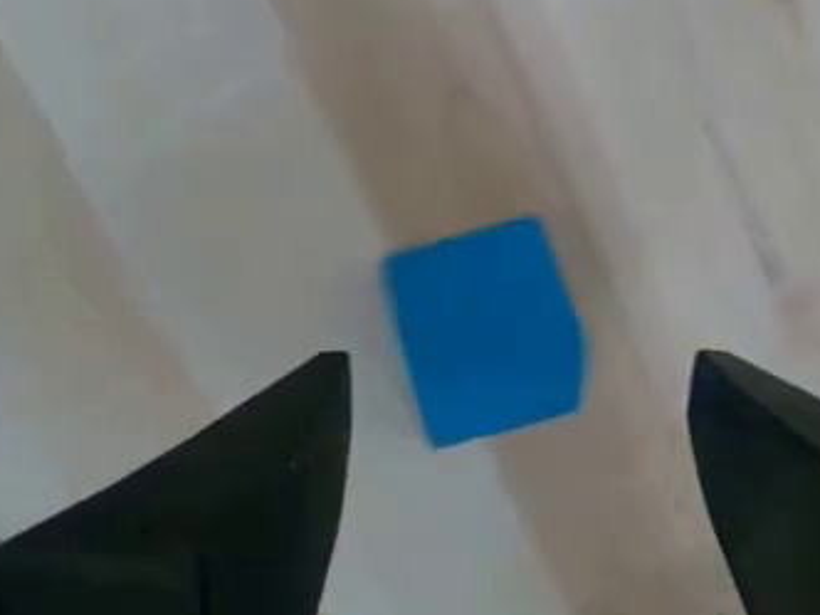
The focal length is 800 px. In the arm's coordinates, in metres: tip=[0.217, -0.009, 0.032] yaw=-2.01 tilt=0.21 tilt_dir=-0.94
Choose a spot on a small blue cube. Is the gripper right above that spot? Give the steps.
Small blue cube: pixel (487, 327)
Going straight down, the gripper lands at: (485, 320)
Offset right in the picture ≈ 0.000 m
Offset up in the picture ≈ -0.001 m
Picture right, in the arm's axes = (cos(yaw), sin(yaw)) = (cos(-2.01), sin(-2.01)) = (-0.425, -0.905)
Picture up, in the arm's axes = (-sin(yaw), cos(yaw)) = (0.905, -0.425)
Move = offset right × picture right + offset up × picture up = 0.000 × (-0.425, -0.905) + (-0.001) × (0.905, -0.425) = (-0.001, 0.000) m
New position = tip + move = (0.217, -0.009) + (-0.001, 0.000) = (0.216, -0.009) m
Distance to move = √((-0.001)² + 0.000²) = 0.001 m
Lined up (within 0.02 m)? 0.001 < 0.02, so yes
